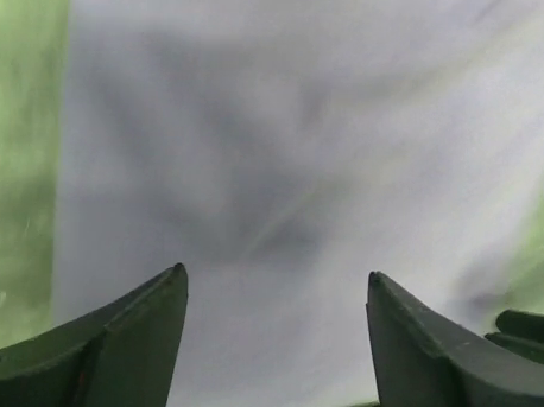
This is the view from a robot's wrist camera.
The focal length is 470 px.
Which lies at the greater depth: the spot at pixel (56,59) or the spot at pixel (216,123)? Use a full sentence.
Between the spot at pixel (56,59) and the spot at pixel (216,123), the one lying at greater depth is the spot at pixel (216,123).
ok so the spot at pixel (522,375) and the spot at pixel (153,68), which one is further away from the camera in this shot
Use a full sentence.
Checking the spot at pixel (522,375) against the spot at pixel (153,68), the farther from the camera turns out to be the spot at pixel (153,68).
Out of the spot at pixel (335,4) and the spot at pixel (377,172), which one is the farther away? Use a full sentence.
Seen from the camera, of the spot at pixel (335,4) and the spot at pixel (377,172) the further one is the spot at pixel (377,172).
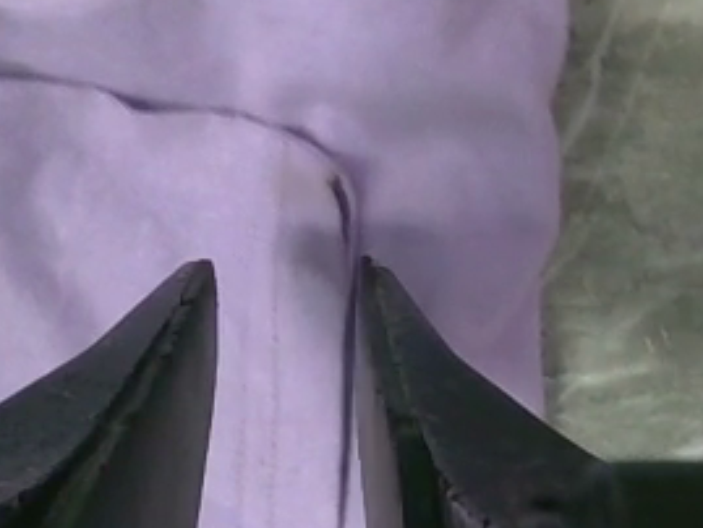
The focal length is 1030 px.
Which lies at the greater depth: the spot at pixel (492,304) or the spot at pixel (275,479)? Use a full sentence.
Between the spot at pixel (492,304) and the spot at pixel (275,479), the one lying at greater depth is the spot at pixel (275,479).
ok so the spot at pixel (173,469) and the spot at pixel (24,66), which one is further away from the camera in this shot
Use a full sentence.
Checking the spot at pixel (173,469) against the spot at pixel (24,66), the farther from the camera turns out to be the spot at pixel (24,66).
Out of the spot at pixel (40,505) and the spot at pixel (309,210), which one is the farther away? Use a full sentence.
Seen from the camera, of the spot at pixel (40,505) and the spot at pixel (309,210) the further one is the spot at pixel (309,210).
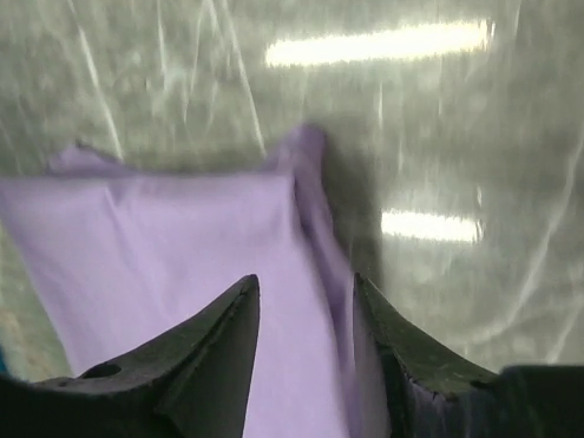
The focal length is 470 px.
Which lies at the greater depth: the spot at pixel (312,43) or the spot at pixel (558,112)? Use a full sentence.
Between the spot at pixel (312,43) and the spot at pixel (558,112), the one lying at greater depth is the spot at pixel (312,43).
ok so the spot at pixel (258,151) and the spot at pixel (519,342), which one is further away from the camera in this shot
Use a full sentence.
Checking the spot at pixel (258,151) against the spot at pixel (519,342), the farther from the camera turns out to be the spot at pixel (258,151).
Out of the spot at pixel (535,216) and the spot at pixel (150,2), which one is the farther away? Use a full sentence.
Seen from the camera, of the spot at pixel (535,216) and the spot at pixel (150,2) the further one is the spot at pixel (150,2).
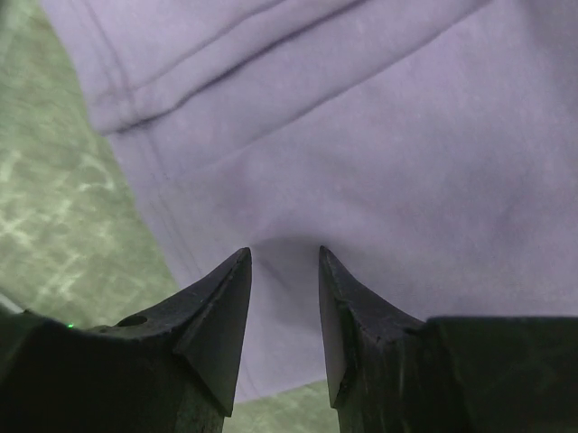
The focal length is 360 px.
Which lies at the greater depth: the spot at pixel (300,120) or the spot at pixel (158,153)? Use a full sentence.
Between the spot at pixel (300,120) and the spot at pixel (158,153), the one lying at greater depth is the spot at pixel (158,153).
ok so the spot at pixel (273,78) and the spot at pixel (21,37), which one is further away from the camera in this shot
Use a full sentence.
Checking the spot at pixel (273,78) against the spot at pixel (21,37), the farther from the camera turns out to be the spot at pixel (21,37).
